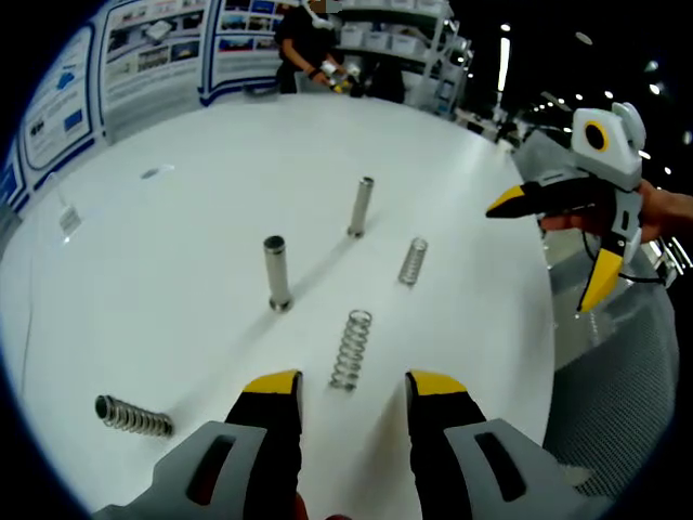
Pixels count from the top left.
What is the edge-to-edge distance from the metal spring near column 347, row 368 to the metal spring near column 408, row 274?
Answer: 4 centimeters.
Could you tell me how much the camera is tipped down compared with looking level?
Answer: 46 degrees.
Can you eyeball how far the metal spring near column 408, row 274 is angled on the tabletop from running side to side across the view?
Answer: 65 degrees.
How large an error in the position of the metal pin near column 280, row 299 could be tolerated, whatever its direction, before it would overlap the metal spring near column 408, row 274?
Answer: 9 centimeters.
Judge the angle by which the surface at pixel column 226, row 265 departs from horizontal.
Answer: 0 degrees.
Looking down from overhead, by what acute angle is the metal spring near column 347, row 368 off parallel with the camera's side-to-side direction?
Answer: 75 degrees.
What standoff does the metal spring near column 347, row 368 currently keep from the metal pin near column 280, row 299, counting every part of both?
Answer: 4 centimeters.
